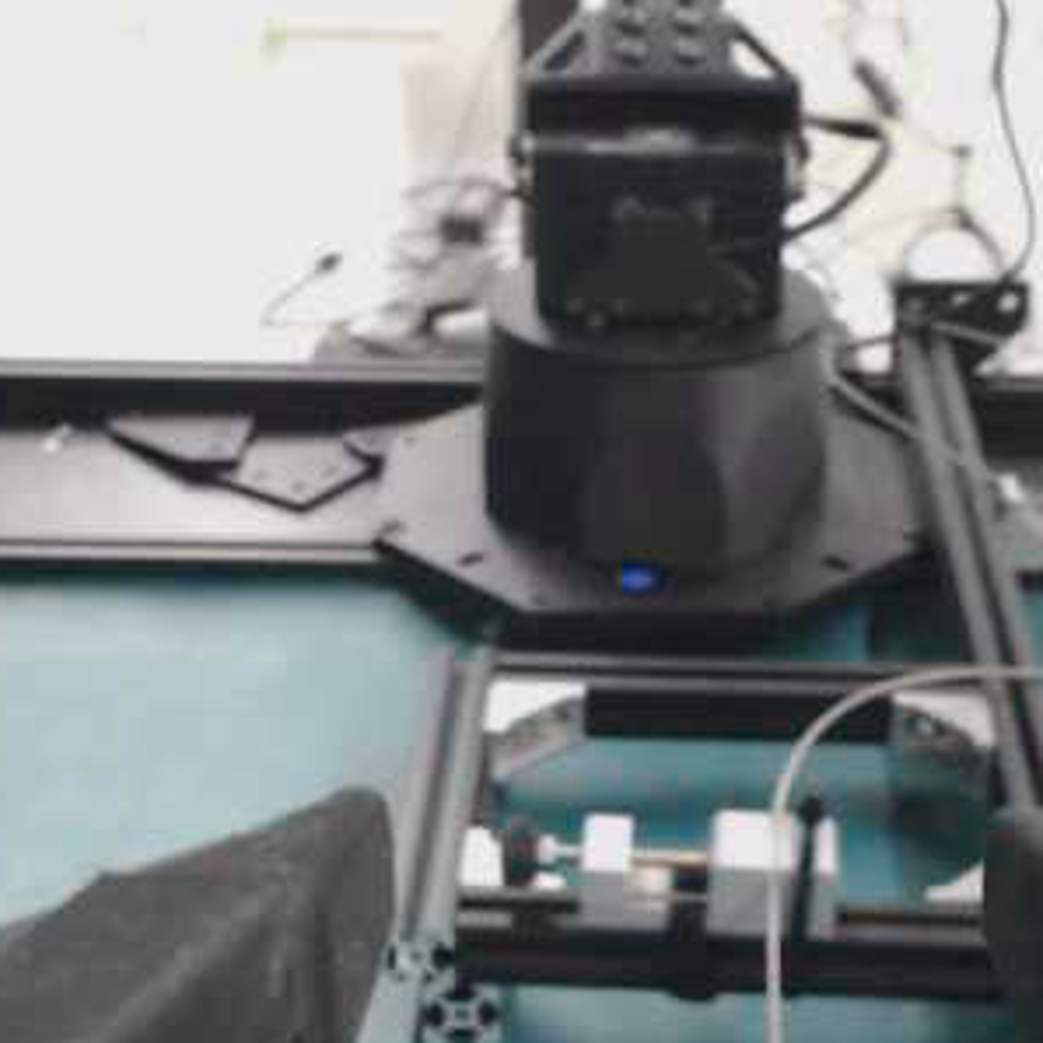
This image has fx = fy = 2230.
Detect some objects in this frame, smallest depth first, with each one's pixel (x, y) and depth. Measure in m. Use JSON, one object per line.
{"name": "black aluminum frame", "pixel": [446, 932], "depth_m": 0.577}
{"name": "black metal plate", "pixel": [866, 526], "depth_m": 0.821}
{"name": "black metal plate", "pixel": [295, 474], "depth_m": 0.896}
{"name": "black metal plate", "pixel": [187, 442], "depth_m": 0.915}

